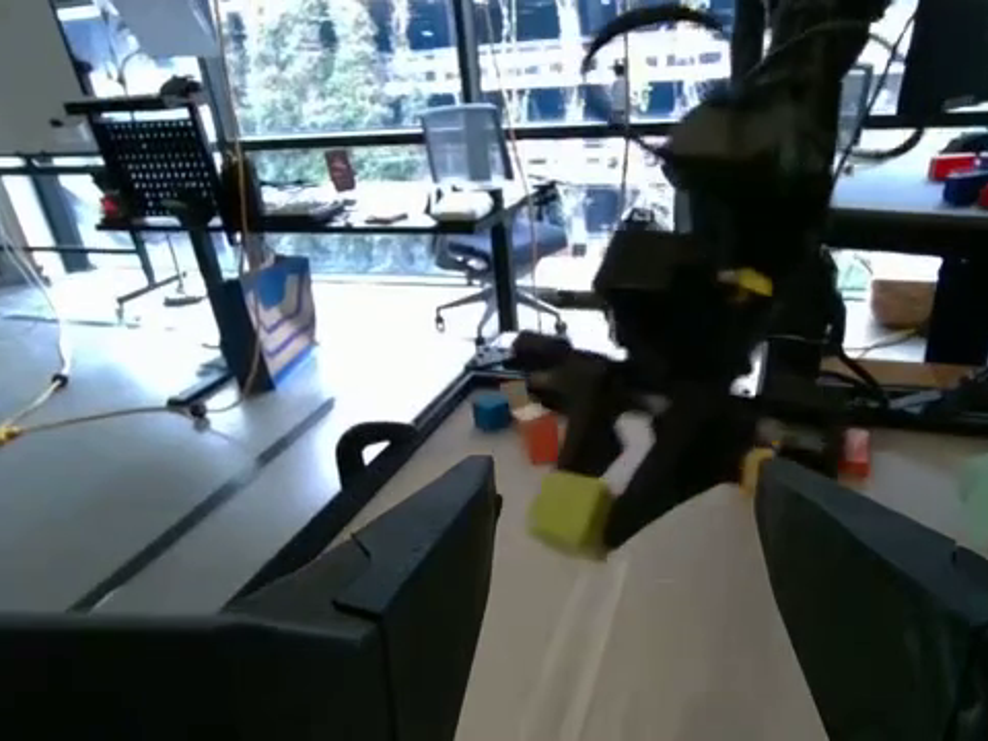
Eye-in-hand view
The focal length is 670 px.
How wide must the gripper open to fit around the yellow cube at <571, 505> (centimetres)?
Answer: 3.5 cm
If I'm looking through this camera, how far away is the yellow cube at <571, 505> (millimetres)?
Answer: 301 mm
